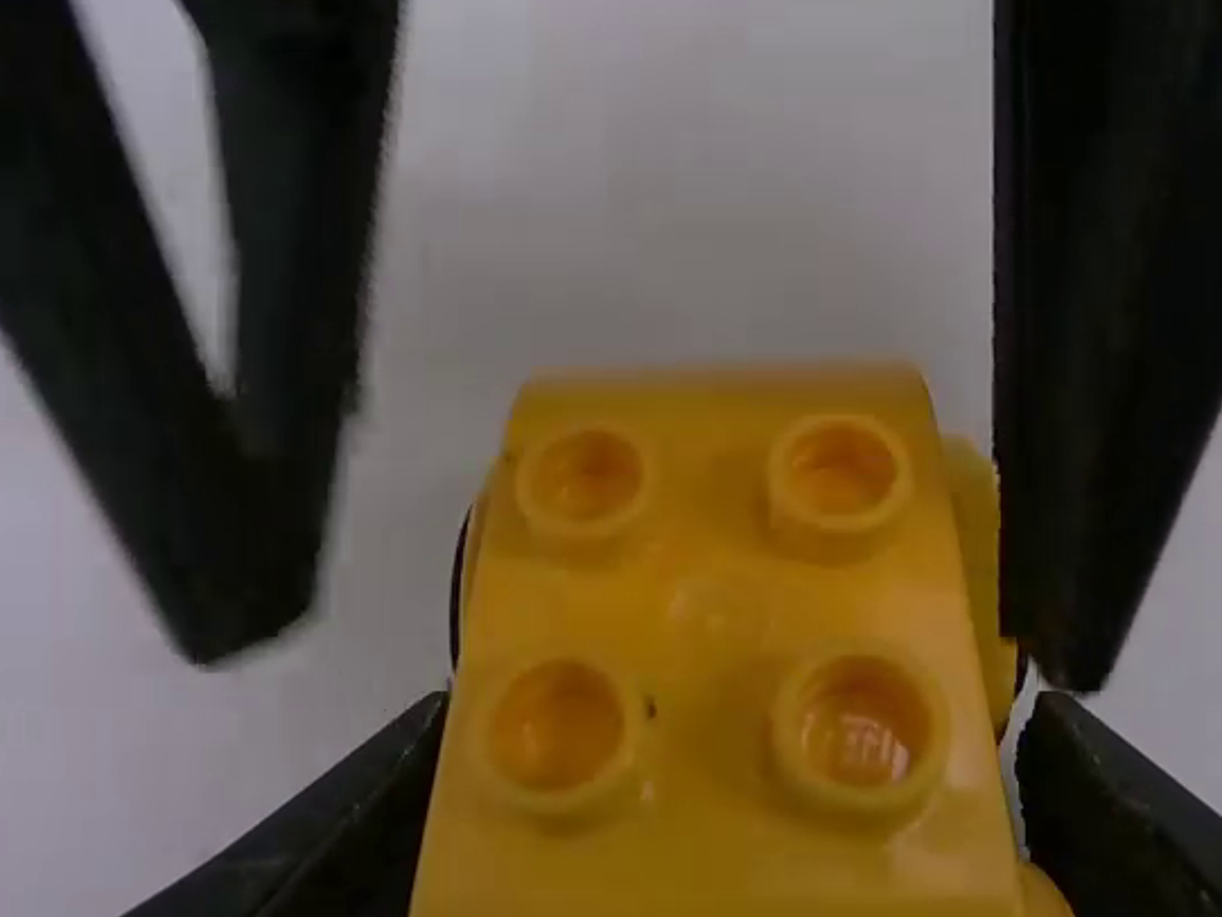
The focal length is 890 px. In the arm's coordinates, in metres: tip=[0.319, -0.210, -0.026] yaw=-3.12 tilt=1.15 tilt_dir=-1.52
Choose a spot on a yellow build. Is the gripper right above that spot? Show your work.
Yellow build: at (708, 622)
Going straight down, the gripper lands at: (735, 748)
Gap right in the image: about 0.001 m
Gap up in the image: about -0.007 m (measured in the arm's xy plane; from this camera angle, the point appears above the landing spot)
Image right, in the arm's axes = (cos(yaw), sin(yaw)) = (cos(-3.12), sin(-3.12)) = (-1.000, -0.022)
Image up, in the arm's axes = (-sin(yaw), cos(yaw)) = (0.022, -1.000)
Move = gap right * image right + gap up * image up = 0.001 * (-1.000, -0.022) + (-0.007) * (0.022, -1.000) = (-0.001, 0.007) m
Target = tip + move = (0.319, -0.210) + (-0.001, 0.007) = (0.318, -0.203) m
Distance to move = sqrt((-0.001)^2 + 0.007^2) = 0.007 m
Lined up (within 0.02 m)? 0.007 < 0.02, so yes
